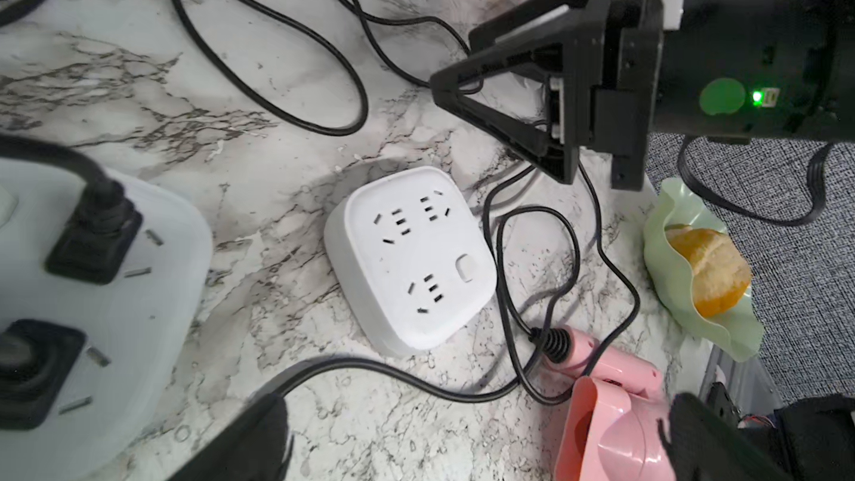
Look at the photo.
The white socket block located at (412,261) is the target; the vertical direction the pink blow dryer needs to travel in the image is up.
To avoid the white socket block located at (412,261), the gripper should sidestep right.
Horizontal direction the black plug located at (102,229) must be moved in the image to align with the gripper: right.
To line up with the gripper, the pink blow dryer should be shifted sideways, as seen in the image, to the left.
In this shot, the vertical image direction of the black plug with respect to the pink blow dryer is up.
